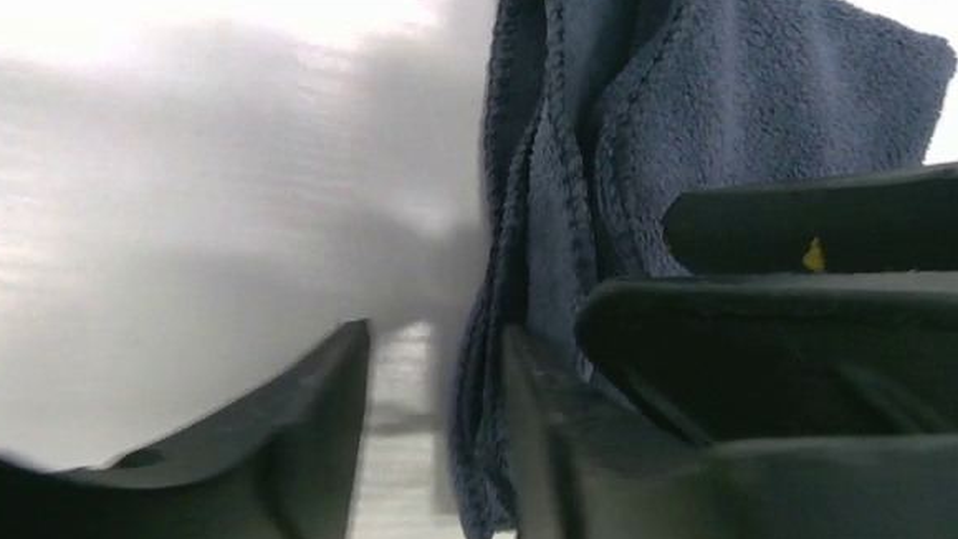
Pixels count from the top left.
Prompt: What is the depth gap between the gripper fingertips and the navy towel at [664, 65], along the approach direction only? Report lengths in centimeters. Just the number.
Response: 3.7

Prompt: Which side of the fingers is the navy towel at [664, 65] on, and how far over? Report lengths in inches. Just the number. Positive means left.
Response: -1.9

